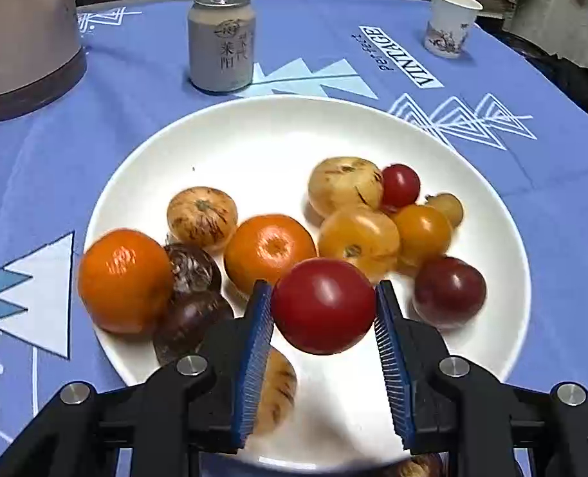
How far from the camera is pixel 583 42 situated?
1.149 meters

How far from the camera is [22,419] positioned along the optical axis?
15.9 cm

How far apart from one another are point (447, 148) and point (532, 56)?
1.375m

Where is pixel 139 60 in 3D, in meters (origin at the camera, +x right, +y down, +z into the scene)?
(-0.178, -0.194, 0.391)

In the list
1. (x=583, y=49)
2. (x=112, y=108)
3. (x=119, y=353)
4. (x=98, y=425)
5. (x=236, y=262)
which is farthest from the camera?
(x=583, y=49)

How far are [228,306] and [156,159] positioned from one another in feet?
0.413

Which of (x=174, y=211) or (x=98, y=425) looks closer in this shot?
(x=98, y=425)

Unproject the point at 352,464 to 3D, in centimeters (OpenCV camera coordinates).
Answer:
(2.1, 9.2, 14.0)

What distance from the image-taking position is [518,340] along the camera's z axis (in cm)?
17.6

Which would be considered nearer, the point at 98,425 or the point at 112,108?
the point at 98,425

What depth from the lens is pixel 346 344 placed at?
0.368ft

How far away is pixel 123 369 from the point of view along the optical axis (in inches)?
6.13

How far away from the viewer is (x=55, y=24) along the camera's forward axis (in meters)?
0.299

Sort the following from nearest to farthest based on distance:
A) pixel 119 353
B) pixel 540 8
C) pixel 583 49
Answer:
pixel 119 353
pixel 583 49
pixel 540 8

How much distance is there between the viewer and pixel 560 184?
313 mm

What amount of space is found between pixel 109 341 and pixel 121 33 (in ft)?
1.418

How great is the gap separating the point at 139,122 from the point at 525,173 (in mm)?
354

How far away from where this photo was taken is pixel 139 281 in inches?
6.13

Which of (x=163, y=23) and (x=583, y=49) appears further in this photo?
(x=583, y=49)

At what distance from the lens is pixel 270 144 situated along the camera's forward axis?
0.290 meters

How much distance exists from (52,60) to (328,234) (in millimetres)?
334

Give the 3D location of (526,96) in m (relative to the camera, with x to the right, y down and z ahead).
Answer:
(0.297, -0.176, 0.418)

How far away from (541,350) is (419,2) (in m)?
0.661
